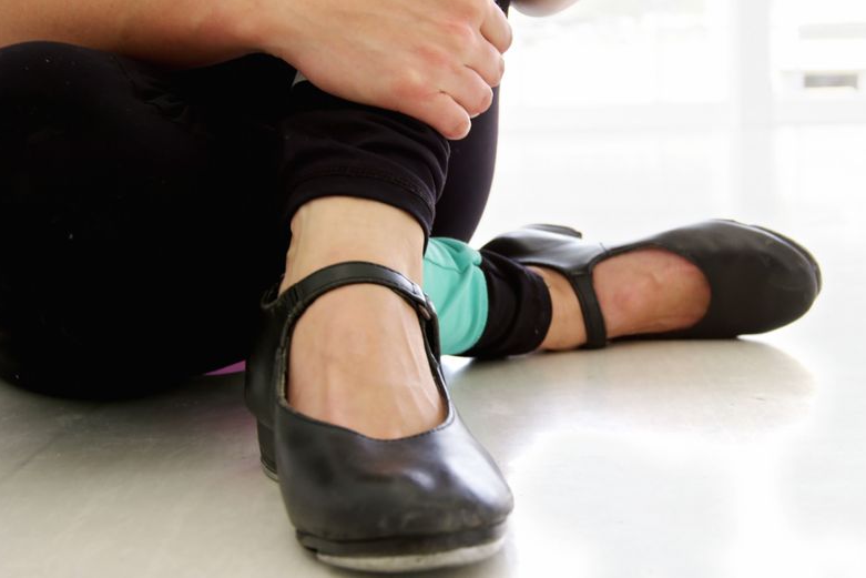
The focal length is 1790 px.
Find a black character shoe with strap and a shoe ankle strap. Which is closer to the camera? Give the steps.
Black character shoe with strap: at (713, 246), depth ~ 125.5 cm
Shoe ankle strap: at (364, 275), depth ~ 90.5 cm
Compare the depths: 90.5 < 125.5
Closer: shoe ankle strap
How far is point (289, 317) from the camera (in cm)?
90.9
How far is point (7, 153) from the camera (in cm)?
94.0
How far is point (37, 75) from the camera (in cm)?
93.6
